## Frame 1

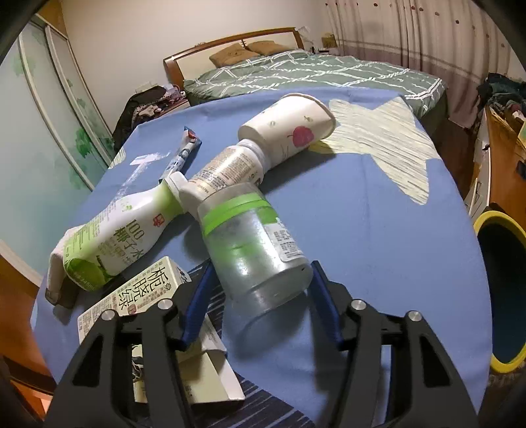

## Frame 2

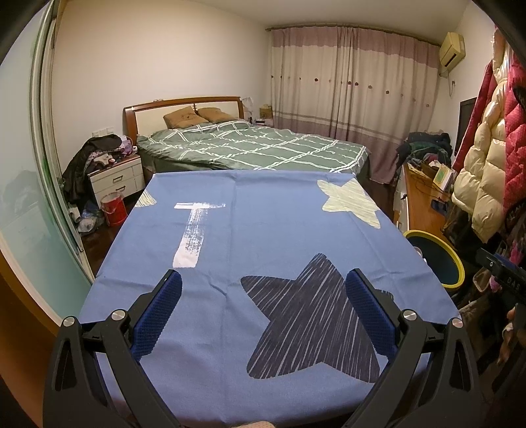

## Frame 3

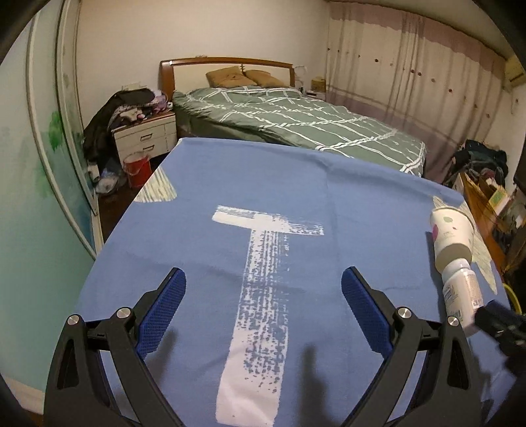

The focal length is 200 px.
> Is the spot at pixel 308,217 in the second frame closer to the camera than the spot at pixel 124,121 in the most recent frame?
yep
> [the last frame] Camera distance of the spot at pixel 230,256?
17.6 cm
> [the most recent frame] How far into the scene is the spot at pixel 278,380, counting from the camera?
10.1 cm
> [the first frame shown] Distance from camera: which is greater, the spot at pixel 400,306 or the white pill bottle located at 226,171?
the white pill bottle located at 226,171
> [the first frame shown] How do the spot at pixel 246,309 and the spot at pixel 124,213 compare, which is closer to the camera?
the spot at pixel 246,309
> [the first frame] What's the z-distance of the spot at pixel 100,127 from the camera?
138.2 cm
